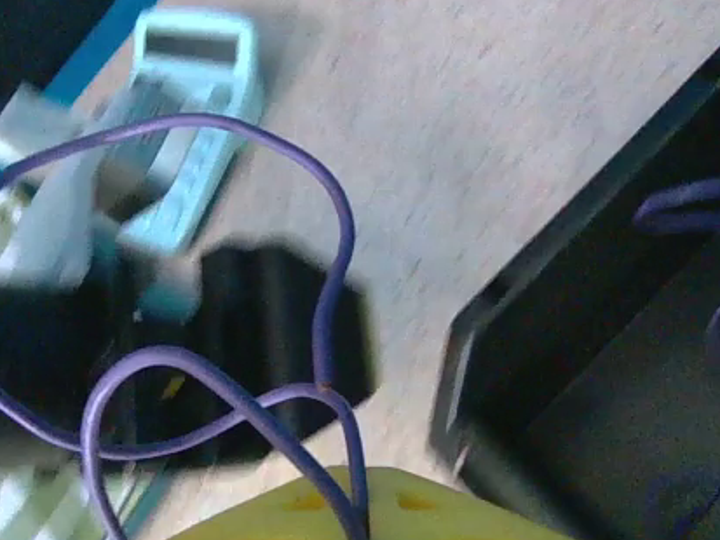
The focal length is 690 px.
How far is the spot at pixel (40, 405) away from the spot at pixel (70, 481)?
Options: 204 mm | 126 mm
204 mm
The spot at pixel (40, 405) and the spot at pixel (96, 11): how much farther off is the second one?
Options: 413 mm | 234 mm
413 mm
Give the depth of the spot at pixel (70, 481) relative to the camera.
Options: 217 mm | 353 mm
353 mm
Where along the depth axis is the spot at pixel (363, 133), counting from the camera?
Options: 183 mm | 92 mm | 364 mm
364 mm
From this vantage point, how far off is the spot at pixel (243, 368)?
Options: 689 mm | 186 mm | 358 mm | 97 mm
186 mm
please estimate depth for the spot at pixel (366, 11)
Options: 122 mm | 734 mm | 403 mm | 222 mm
403 mm
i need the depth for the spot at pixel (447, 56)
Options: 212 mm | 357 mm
357 mm
